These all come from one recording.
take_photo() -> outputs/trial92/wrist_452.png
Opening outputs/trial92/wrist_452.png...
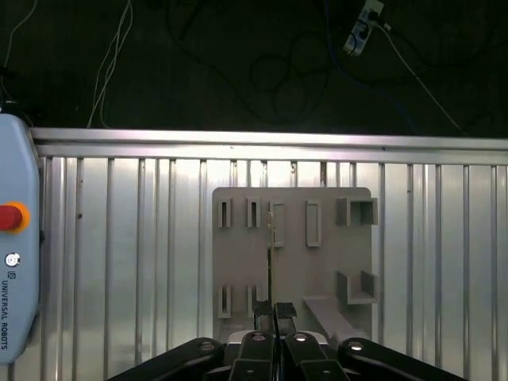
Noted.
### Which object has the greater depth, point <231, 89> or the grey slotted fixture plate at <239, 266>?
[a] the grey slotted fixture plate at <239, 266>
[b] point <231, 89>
[b] point <231, 89>

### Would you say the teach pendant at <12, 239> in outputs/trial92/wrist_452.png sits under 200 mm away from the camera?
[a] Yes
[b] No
[b] No

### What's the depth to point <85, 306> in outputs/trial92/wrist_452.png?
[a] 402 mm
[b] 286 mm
[a] 402 mm

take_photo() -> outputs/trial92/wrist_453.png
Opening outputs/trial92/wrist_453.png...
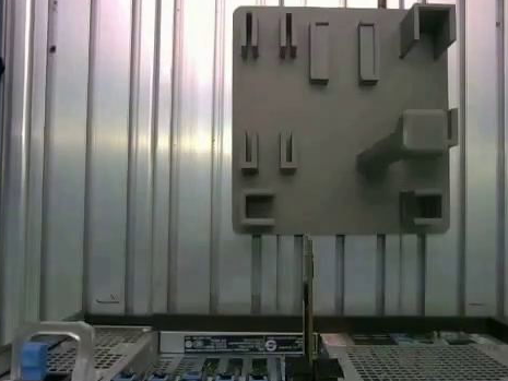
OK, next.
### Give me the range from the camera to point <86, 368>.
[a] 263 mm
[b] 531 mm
[a] 263 mm

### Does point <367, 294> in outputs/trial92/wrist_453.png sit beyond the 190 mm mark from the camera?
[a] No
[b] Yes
[b] Yes

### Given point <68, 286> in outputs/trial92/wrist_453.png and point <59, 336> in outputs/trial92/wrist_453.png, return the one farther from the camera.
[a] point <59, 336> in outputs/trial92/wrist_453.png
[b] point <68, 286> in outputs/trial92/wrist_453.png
[b] point <68, 286> in outputs/trial92/wrist_453.png

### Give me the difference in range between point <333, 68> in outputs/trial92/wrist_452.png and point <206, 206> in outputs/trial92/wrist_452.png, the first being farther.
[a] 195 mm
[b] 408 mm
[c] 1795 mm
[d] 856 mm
[d] 856 mm

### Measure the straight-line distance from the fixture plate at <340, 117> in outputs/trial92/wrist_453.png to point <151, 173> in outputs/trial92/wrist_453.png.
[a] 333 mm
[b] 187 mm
[b] 187 mm

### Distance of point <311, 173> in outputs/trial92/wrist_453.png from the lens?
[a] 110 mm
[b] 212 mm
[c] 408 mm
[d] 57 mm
[c] 408 mm

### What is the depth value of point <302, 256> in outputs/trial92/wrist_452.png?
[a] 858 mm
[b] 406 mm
[b] 406 mm

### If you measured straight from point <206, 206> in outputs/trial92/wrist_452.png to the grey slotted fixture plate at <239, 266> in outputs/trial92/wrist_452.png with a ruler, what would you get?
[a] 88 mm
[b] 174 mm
[a] 88 mm

